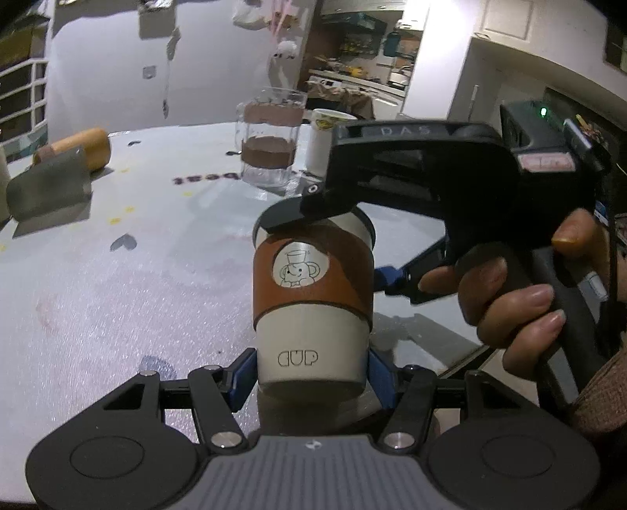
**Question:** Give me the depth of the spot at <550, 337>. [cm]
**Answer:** 9.0

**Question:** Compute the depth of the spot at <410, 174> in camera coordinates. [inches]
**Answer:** 4.6

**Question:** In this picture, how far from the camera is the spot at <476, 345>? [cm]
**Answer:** 22.9

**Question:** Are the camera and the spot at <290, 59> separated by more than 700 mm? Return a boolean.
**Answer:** True

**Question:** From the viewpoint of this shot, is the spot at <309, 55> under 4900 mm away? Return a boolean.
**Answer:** True

